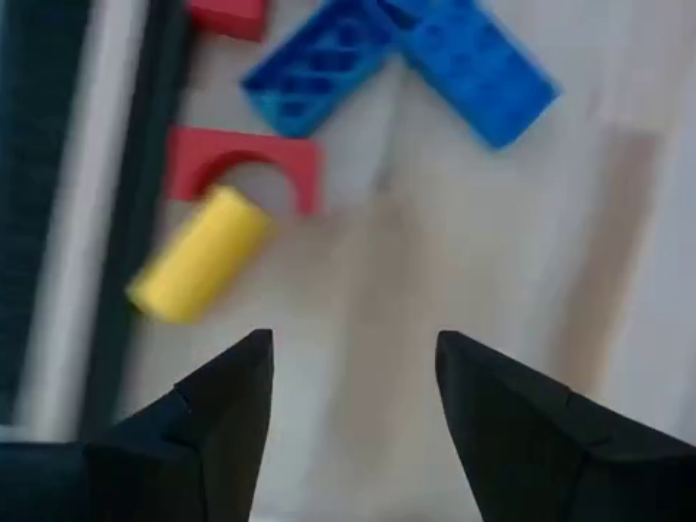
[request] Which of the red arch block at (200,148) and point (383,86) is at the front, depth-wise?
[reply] the red arch block at (200,148)
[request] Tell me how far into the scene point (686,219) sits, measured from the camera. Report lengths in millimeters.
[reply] 239 millimeters
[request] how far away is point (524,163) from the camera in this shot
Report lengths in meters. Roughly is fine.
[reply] 0.23 meters
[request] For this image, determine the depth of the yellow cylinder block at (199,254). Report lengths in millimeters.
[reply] 189 millimeters
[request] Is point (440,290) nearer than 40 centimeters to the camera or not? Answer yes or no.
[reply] yes
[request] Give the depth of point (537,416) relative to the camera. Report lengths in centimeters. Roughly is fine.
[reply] 7 centimeters
